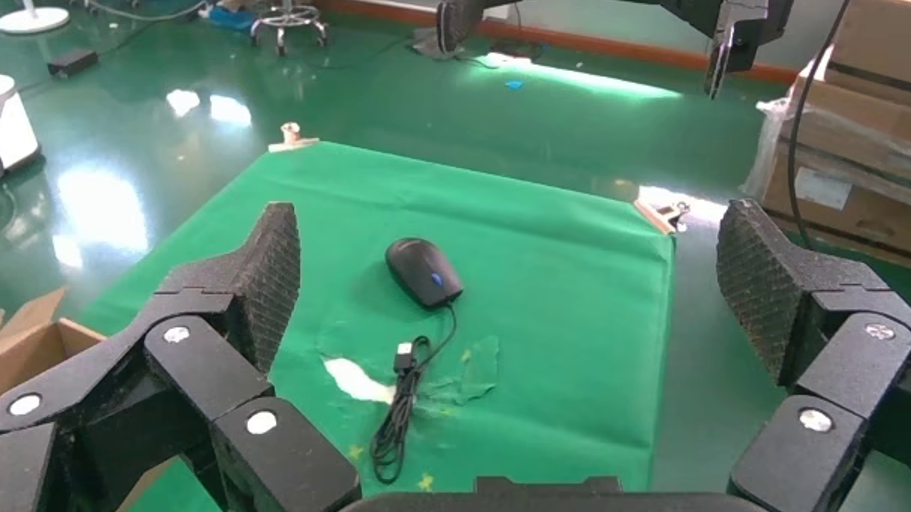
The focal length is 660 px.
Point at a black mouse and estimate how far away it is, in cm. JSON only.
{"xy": [422, 268], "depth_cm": 74.3}
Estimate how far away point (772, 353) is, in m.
0.129
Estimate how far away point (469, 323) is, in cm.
70.4
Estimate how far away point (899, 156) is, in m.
1.053
